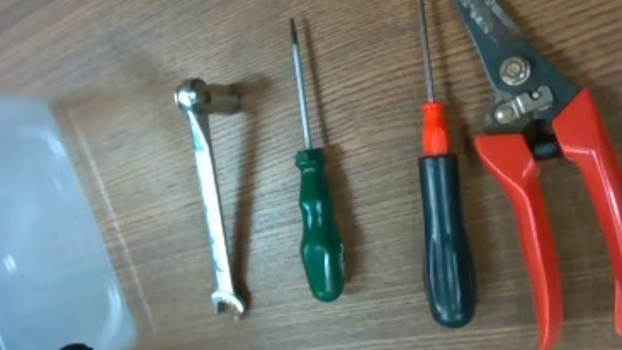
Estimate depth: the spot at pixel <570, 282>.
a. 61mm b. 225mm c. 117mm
b.
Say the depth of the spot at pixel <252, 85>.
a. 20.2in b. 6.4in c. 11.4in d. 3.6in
c.
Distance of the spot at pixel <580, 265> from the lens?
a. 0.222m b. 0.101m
a.
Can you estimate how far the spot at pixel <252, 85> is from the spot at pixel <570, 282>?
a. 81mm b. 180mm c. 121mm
b.
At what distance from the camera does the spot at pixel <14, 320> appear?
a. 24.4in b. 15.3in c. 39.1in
b.
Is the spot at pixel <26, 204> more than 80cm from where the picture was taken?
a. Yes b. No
b.
